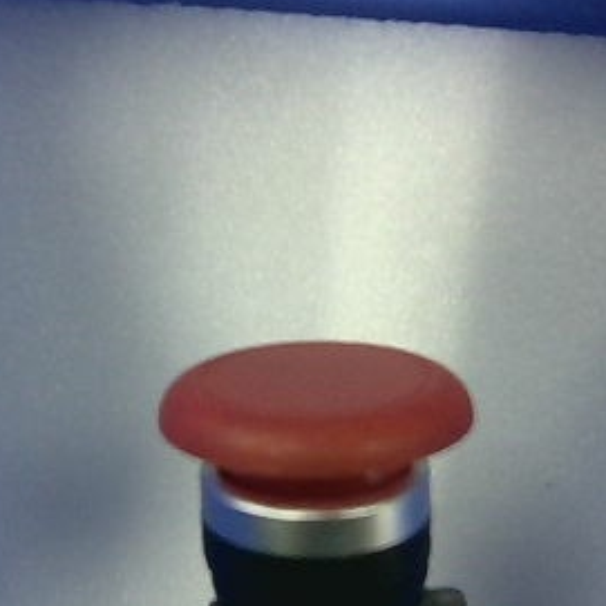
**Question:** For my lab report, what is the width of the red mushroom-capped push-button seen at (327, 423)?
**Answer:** 4.1 cm

